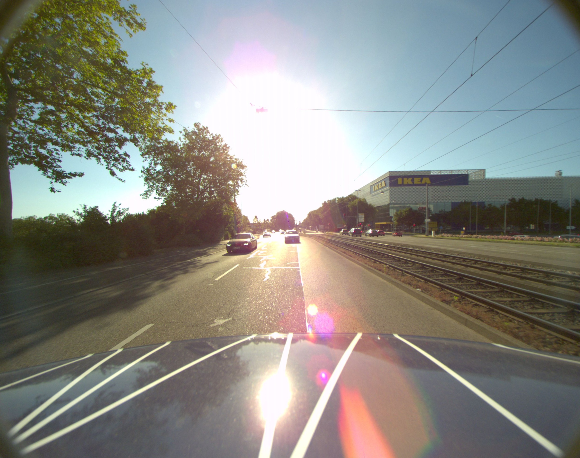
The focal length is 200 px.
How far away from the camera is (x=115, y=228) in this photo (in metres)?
12.6

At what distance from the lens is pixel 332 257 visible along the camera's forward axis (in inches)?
445

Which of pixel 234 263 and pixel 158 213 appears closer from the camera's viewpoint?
pixel 234 263

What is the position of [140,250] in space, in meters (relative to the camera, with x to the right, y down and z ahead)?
(-9.81, 1.24, 13.29)

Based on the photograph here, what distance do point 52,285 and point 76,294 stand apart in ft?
6.37

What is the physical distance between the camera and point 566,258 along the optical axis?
11.0 metres

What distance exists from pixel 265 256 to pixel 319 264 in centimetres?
478

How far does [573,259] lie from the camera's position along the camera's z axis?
424 inches

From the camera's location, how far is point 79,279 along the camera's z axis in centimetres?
768

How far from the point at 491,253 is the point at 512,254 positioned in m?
0.89

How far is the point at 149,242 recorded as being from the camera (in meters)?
14.5

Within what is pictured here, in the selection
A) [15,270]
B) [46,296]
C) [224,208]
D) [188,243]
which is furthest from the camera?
[224,208]

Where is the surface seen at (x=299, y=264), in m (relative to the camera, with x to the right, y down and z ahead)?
(0.39, 1.55, 9.36)

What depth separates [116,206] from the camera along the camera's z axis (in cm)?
1263

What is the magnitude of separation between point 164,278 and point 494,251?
64.6 ft

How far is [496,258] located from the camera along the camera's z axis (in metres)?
11.0

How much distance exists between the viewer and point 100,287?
6.59 metres

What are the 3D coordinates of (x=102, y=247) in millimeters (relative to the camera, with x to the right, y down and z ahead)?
(-10023, 829, 10827)

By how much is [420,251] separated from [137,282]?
1586cm

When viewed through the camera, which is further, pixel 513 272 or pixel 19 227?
pixel 19 227

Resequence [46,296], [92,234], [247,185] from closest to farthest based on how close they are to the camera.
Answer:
[46,296] < [92,234] < [247,185]

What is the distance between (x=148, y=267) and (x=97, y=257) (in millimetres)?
2685

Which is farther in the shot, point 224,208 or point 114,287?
point 224,208
